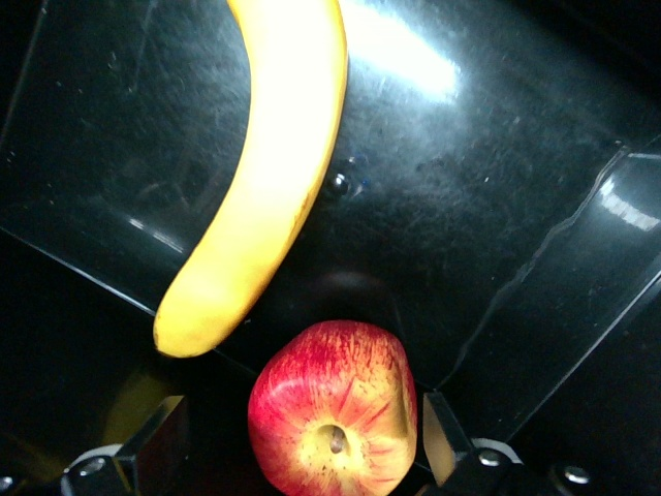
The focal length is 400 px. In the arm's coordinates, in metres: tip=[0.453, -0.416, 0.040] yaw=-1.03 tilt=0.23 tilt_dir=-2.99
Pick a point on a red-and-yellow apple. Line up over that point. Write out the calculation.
Red-and-yellow apple: at (336, 424)
Where the gripper would land: (308, 403)
Gap right in the picture: about 0.013 m
Gap up in the picture: about 0.004 m
Picture right, in the arm's axes = (cos(yaw), sin(yaw)) = (cos(-1.03), sin(-1.03)) = (0.515, -0.857)
Picture up, in the arm's axes = (-sin(yaw), cos(yaw)) = (0.857, 0.515)
Move = gap right * picture right + gap up * picture up = 0.013 * (0.515, -0.857) + 0.004 * (0.857, 0.515) = (0.010, -0.009) m
Target = tip + move = (0.453, -0.416) + (0.010, -0.009) = (0.463, -0.425) m
Length of the move = sqrt(0.010^2 + (-0.009)^2) = 0.013 m
Lined up before the move (within 0.02 m)? 0.013 < 0.02, so yes
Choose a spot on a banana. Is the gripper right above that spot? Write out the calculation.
Banana: at (275, 166)
Where the gripper would land: (308, 403)
Gap right in the picture: about -0.009 m
Gap up in the picture: about 0.095 m
Picture right, in the arm's axes = (cos(yaw), sin(yaw)) = (cos(-1.03), sin(-1.03)) = (0.515, -0.857)
Picture up, in the arm's axes = (-sin(yaw), cos(yaw)) = (0.857, 0.515)
Move = gap right * picture right + gap up * picture up = -0.009 * (0.515, -0.857) + 0.095 * (0.857, 0.515) = (0.077, 0.057) m
Target = tip + move = (0.453, -0.416) + (0.077, 0.057) = (0.530, -0.359) m
Length of the move = sqrt(0.077^2 + 0.057^2) = 0.096 m
Lined up (within 0.02 m)? 0.096 >= 0.02, so no
